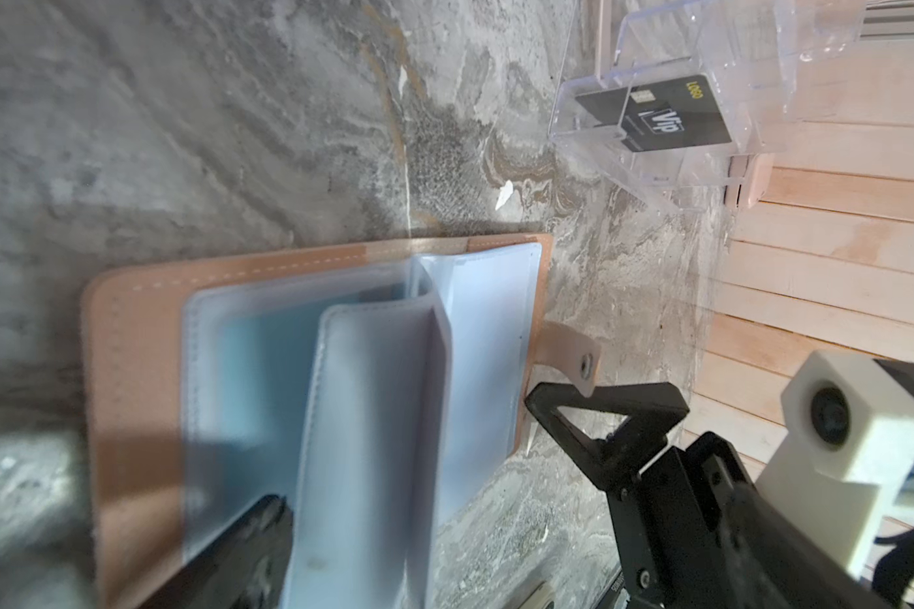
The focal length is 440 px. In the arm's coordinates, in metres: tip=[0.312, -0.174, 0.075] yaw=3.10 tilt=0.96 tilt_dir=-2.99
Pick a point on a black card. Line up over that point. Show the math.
Black card: at (670, 117)
Where the gripper would land: (368, 424)
Error right in the image ≈ 0.160 m
Error up in the image ≈ 0.073 m
Image right, in the arm's axes = (cos(yaw), sin(yaw)) = (cos(3.10), sin(3.10)) = (-0.999, 0.042)
Image up, in the arm's axes = (-sin(yaw), cos(yaw)) = (-0.042, -0.999)
Move = error right × image right + error up × image up = 0.160 × (-0.999, 0.042) + 0.073 × (-0.042, -0.999) = (-0.163, -0.066) m
New position = tip + move = (0.312, -0.174) + (-0.163, -0.066) = (0.149, -0.240) m
Distance to move = √((-0.163)² + (-0.066)²) = 0.176 m
Lined up to begin with (within 0.02 m)? 0.176 ≥ 0.02, so no
